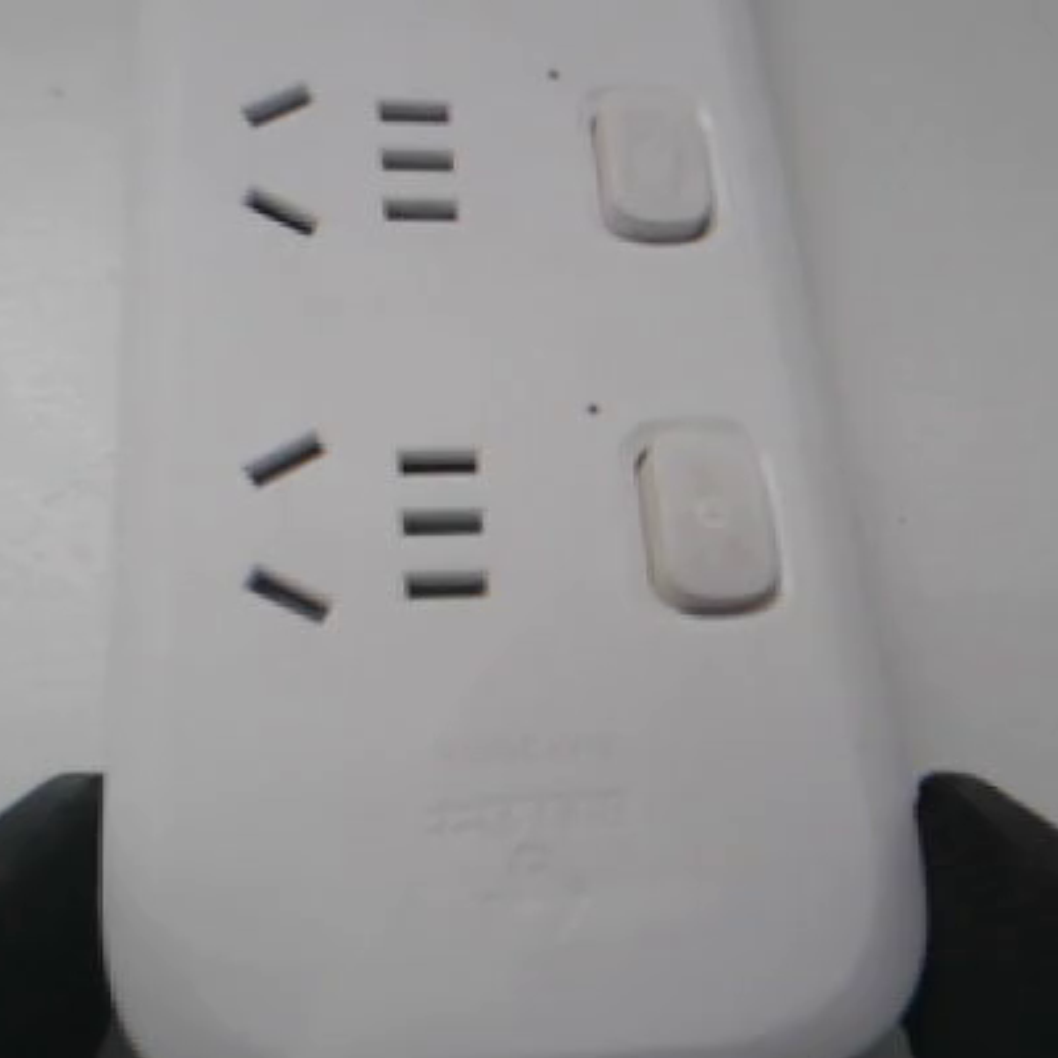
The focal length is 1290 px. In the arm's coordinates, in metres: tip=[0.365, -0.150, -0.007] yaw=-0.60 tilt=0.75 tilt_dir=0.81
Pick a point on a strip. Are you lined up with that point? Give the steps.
Strip: at (489, 663)
Going straight down, the gripper lands at: (525, 920)
Offset right in the image ≈ -0.004 m
Offset up in the image ≈ 0.022 m
Image right, in the arm's axes = (cos(yaw), sin(yaw)) = (cos(-0.60), sin(-0.60)) = (0.825, -0.565)
Image up, in the arm's axes = (-sin(yaw), cos(yaw)) = (0.565, 0.825)
Move = offset right × image right + offset up × image up = -0.004 × (0.825, -0.565) + 0.022 × (0.565, 0.825) = (0.009, 0.020) m
Target = tip + move = (0.365, -0.150) + (0.009, 0.020) = (0.374, -0.130) m
Distance to move = √(0.009² + 0.020²) = 0.022 m
Lined up (within 0.02 m)? 0.022 ≥ 0.02, so no
